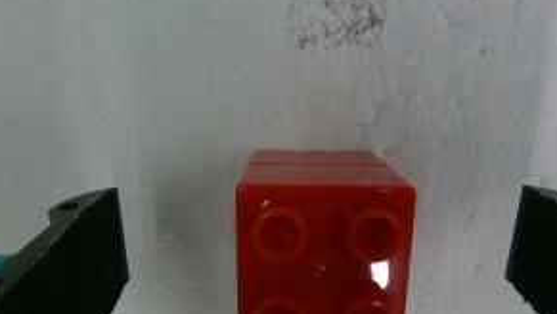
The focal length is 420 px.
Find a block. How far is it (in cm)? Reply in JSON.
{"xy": [324, 261], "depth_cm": 7.6}
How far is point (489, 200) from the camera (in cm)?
11.5
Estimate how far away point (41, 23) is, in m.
0.11
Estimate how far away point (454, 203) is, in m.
0.12
